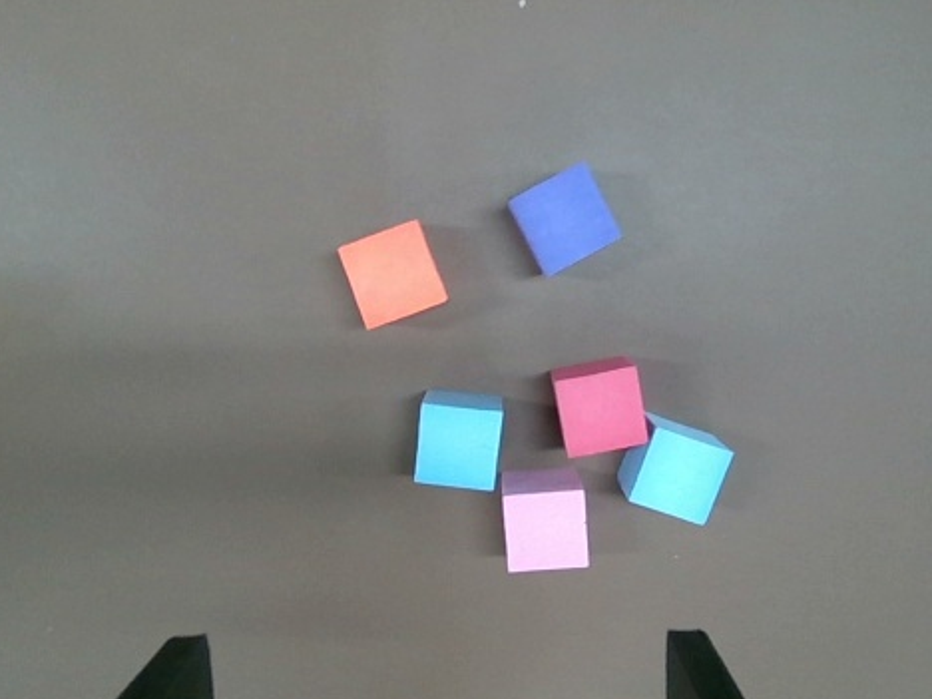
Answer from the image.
1. sideways move needed to align with the red block located at (598, 393)?
[1] 3.6 in right [2] 3.6 in left
1
2. Measure the sideways offset of the purple block located at (546, 506) from the jaws.
[1] 2.2 in left [2] 2.2 in right
2
3. Tell the distance of the fingers tips to the light blue block located at (461, 423).
[1] 15.5 in [2] 9.8 in [3] 3.9 in [4] 6.2 in
1
